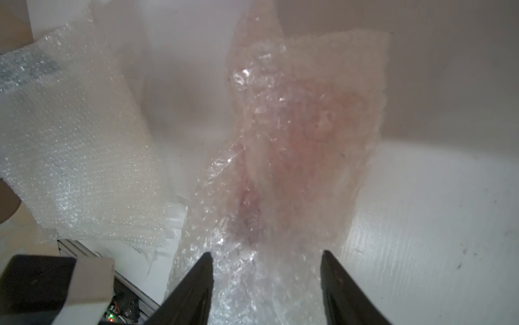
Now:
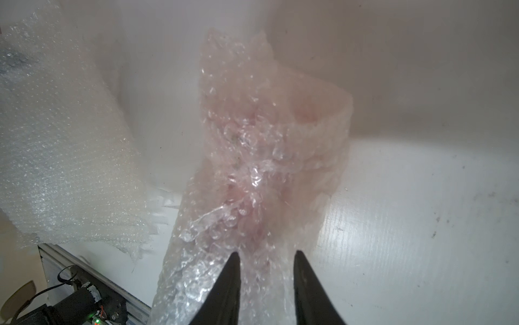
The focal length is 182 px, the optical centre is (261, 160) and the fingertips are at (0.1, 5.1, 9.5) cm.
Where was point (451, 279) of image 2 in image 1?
[476, 313]
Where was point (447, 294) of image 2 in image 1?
out of view
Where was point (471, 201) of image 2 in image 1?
[502, 236]
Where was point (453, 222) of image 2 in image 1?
[481, 256]
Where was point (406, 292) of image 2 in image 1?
[426, 321]
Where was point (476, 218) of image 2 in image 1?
[506, 255]
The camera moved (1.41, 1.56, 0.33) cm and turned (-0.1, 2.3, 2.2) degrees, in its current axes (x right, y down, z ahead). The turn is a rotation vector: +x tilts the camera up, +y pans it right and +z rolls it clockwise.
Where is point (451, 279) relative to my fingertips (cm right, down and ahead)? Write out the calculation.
Same point in image 1: (476, 313)
Lens distortion: small, but non-square pixels can throw off triangulation
Estimated depth ≈ 14.4 cm
Right of the camera ≈ 15.1 cm
Down from the camera ≈ 8.9 cm
Offset = (right, down, depth) - fingertips = (15.1, 8.9, 14.4) - (0.1, 5.1, 9.5) = (15.0, 3.8, 4.9) cm
Would closing now pinch that exact spot? no
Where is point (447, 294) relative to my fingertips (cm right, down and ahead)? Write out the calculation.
Same point in image 1: out of view, so can't triangulate
Estimated depth ≈ 14.7 cm
Right of the camera ≈ 15.1 cm
Down from the camera ≈ 10.1 cm
Offset = (right, down, depth) - fingertips = (15.1, 10.1, 14.7) - (0.1, 5.1, 9.5) = (15.0, 5.0, 5.2) cm
Would closing now pinch that exact spot? no
